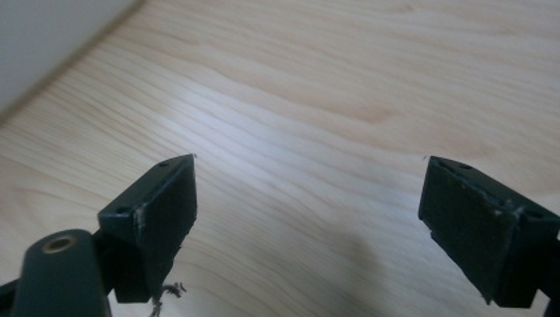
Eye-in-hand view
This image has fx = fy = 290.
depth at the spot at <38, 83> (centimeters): 17
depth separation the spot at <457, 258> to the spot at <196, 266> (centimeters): 4
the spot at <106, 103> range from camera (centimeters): 17
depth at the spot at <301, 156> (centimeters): 15
